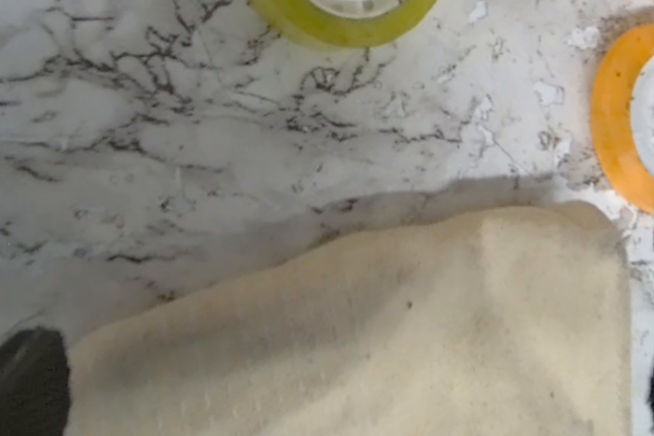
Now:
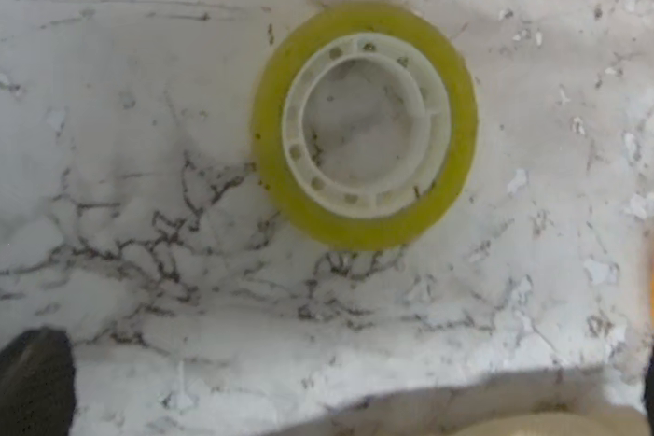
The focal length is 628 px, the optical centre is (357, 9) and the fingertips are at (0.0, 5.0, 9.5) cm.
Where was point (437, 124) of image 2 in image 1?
out of view
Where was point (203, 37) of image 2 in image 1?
out of view
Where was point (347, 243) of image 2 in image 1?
[338, 46]
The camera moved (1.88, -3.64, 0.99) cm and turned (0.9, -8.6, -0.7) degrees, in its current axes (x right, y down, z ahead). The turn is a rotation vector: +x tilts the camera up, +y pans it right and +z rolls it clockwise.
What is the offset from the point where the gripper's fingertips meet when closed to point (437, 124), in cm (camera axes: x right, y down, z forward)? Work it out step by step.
Same point in image 1: out of view, so can't triangulate
Estimated depth ≈ 13.8 cm
Right of the camera = (x - centre x) × depth / focal length = (437 - 357) × 13.8 / 628 = 1.8 cm
Down from the camera = (y - centre y) × depth / focal length = (124 - 9) × 13.8 / 628 = 2.5 cm
Offset = (right, down, depth) - fingertips = (1.8, 2.5, 13.8) - (0.0, 5.0, 9.5) = (1.8, -2.5, 4.3) cm
Is that point where the fingertips would close? no
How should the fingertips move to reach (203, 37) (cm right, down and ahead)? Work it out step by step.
Same point in image 1: out of view, so can't triangulate
Estimated depth ≈ 14.4 cm
Right of the camera = (x - centre x) × depth / focal length = (203 - 357) × 14.4 / 628 = -3.5 cm
Down from the camera = (y - centre y) × depth / focal length = (37 - 9) × 14.4 / 628 = 0.6 cm
Offset = (right, down, depth) - fingertips = (-3.5, 0.6, 14.4) - (0.0, 5.0, 9.5) = (-3.5, -4.4, 4.9) cm
Is that point where the fingertips would close? no
